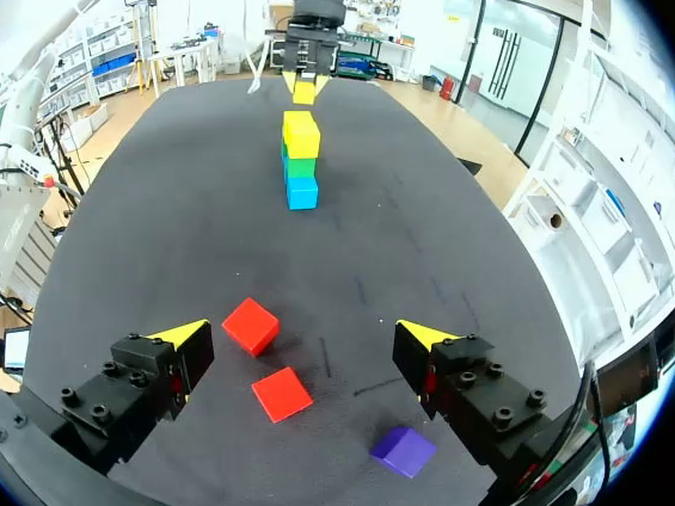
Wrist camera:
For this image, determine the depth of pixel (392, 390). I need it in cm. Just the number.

18.2

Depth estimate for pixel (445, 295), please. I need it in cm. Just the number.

24.7

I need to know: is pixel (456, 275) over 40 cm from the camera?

no

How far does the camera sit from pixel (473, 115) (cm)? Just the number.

350.5

